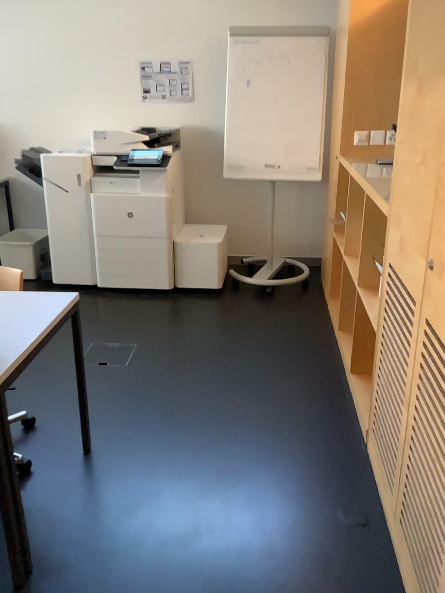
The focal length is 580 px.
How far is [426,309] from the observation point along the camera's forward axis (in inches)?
65.5

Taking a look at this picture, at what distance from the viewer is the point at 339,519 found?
2157 mm

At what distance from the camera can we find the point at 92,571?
1936 mm

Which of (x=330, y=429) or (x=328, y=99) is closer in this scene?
(x=330, y=429)

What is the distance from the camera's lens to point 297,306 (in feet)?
13.5

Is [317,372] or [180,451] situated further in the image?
[317,372]

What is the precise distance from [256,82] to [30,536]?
3.27 metres

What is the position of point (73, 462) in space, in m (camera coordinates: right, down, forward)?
(-0.62, 0.69, 2.45)

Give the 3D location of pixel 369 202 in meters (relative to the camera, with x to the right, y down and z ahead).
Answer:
(0.73, -0.47, 2.89)

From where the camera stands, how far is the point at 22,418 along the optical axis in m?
2.72

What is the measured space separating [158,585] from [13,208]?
12.3ft

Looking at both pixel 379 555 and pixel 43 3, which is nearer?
pixel 379 555

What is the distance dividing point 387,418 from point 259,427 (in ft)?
2.35

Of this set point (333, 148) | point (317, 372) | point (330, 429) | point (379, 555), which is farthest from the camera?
point (333, 148)

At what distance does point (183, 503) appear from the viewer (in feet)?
7.35

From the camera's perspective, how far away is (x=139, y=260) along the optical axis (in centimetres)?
427

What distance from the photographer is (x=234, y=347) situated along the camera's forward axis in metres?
3.49

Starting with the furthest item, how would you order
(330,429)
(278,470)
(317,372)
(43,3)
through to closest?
1. (43,3)
2. (317,372)
3. (330,429)
4. (278,470)

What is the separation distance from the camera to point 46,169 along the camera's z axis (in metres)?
4.18

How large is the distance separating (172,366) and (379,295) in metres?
1.32

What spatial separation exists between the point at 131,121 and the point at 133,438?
2.90 m

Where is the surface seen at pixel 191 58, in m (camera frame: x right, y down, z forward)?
(-0.24, -1.84, 4.45)

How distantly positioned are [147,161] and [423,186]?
2616mm
